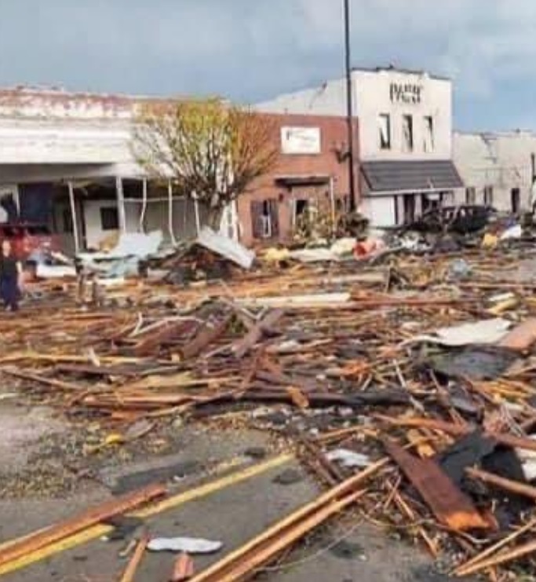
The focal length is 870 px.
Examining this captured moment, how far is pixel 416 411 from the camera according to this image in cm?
812

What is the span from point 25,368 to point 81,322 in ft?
12.3

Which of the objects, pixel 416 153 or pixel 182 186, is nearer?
pixel 182 186

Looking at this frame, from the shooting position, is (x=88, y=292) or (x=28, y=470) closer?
(x=28, y=470)

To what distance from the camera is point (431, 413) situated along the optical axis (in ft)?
26.4

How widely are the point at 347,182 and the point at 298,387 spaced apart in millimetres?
33213

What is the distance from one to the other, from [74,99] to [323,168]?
14.0 m

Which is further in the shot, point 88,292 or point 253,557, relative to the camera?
point 88,292

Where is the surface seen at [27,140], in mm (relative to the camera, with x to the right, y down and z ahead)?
(-7951, -4947, 28766)

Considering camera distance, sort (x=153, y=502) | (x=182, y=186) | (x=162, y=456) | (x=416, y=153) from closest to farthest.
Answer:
(x=153, y=502) → (x=162, y=456) → (x=182, y=186) → (x=416, y=153)

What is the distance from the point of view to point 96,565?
204 inches

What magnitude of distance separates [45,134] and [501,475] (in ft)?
84.5

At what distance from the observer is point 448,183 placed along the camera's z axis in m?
48.0

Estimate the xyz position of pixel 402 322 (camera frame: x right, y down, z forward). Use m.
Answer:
(2.11, 0.49, 13.62)

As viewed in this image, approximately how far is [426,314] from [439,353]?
12.2ft

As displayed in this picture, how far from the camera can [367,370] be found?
9.96m

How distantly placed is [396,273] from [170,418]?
477 inches

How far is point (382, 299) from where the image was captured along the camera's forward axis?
16.1m

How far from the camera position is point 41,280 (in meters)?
24.1

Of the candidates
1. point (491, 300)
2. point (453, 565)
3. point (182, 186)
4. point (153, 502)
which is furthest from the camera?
point (182, 186)

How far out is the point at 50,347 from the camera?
41.9 feet

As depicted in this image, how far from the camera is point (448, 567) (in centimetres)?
502

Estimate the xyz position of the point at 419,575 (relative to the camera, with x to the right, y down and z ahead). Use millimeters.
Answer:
(863, 1618, 4965)
